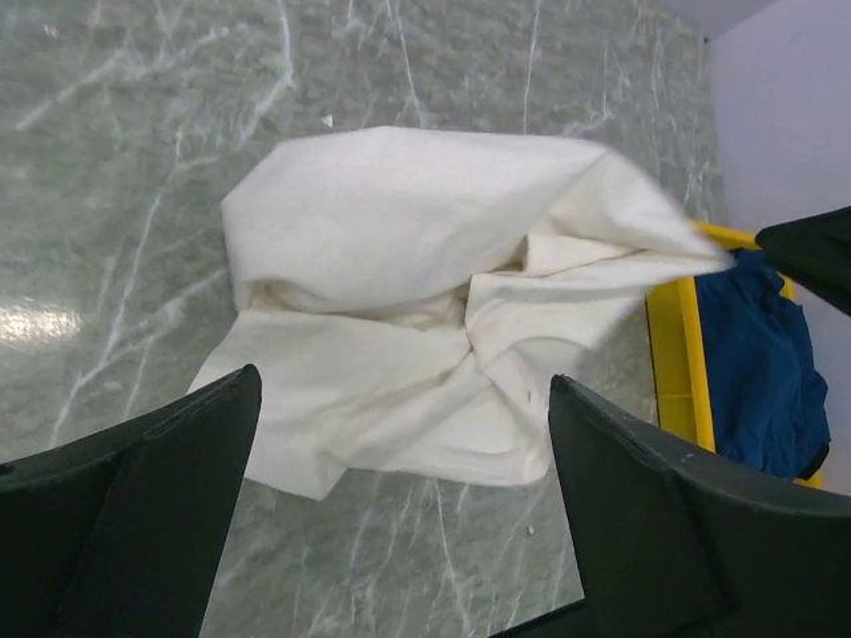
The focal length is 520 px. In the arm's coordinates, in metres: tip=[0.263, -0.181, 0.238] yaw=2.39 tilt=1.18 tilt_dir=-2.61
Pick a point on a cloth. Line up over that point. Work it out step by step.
Cloth: pixel (456, 328)
Where the gripper would land: (217, 408)
Error right in the image ≈ 0.155 m
Error up in the image ≈ 0.063 m
Image right, in the arm's axes = (cos(yaw), sin(yaw)) = (cos(2.39), sin(2.39)) = (-0.731, 0.683)
Image up, in the arm's axes = (-sin(yaw), cos(yaw)) = (-0.683, -0.731)
Move = error right * image right + error up * image up = 0.155 * (-0.731, 0.683) + 0.063 * (-0.683, -0.731) = (-0.156, 0.060) m
Target = tip + move = (0.263, -0.181) + (-0.156, 0.060) = (0.107, -0.121) m
Length of the move = sqrt((-0.156)^2 + 0.060^2) = 0.167 m
Already lined up (within 0.02 m)? 0.167 >= 0.02, so no
